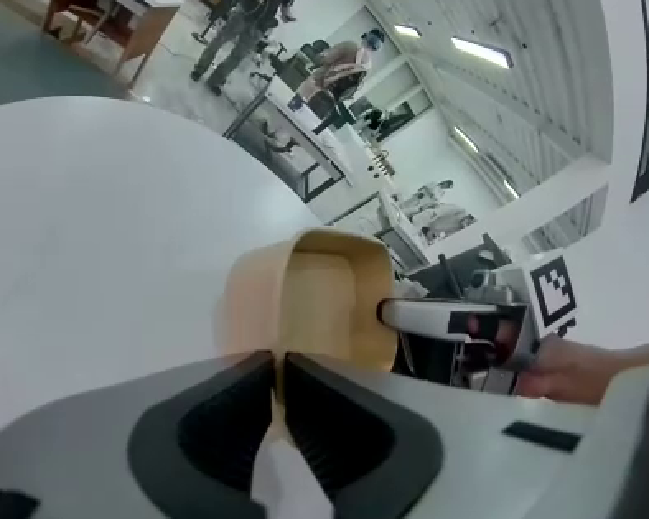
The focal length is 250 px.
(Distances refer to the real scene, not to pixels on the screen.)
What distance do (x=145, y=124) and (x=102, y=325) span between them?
0.616 feet

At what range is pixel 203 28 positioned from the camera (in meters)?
2.661

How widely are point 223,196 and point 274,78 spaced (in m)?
1.430

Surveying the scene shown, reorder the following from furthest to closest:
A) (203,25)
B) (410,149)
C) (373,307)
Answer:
(410,149) > (203,25) > (373,307)

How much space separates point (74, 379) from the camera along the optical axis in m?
0.092

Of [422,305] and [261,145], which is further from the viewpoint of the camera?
[261,145]

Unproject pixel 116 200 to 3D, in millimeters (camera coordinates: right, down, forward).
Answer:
(-155, -43, 143)

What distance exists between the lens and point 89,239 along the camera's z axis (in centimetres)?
12.1

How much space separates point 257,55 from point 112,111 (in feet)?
17.505

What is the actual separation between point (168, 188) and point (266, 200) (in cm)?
12.7

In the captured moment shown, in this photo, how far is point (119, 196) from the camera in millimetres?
146

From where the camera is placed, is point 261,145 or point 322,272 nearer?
point 322,272

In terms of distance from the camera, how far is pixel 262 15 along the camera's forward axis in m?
1.594

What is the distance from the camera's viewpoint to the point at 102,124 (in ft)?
0.464

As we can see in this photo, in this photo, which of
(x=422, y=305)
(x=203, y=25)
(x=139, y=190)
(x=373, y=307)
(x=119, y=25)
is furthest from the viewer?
(x=203, y=25)

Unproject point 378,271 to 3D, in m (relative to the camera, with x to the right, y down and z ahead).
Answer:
(0.051, 0.011, 0.239)

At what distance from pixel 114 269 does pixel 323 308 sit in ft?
0.557

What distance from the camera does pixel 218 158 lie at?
0.814 feet

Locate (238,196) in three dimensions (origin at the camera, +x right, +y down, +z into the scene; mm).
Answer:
(-94, -69, 256)

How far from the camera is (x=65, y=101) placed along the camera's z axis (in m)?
0.111

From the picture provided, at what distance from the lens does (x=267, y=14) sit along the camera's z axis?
1.600 m

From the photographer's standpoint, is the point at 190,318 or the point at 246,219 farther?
the point at 246,219

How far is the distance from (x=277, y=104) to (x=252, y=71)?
333.7 cm
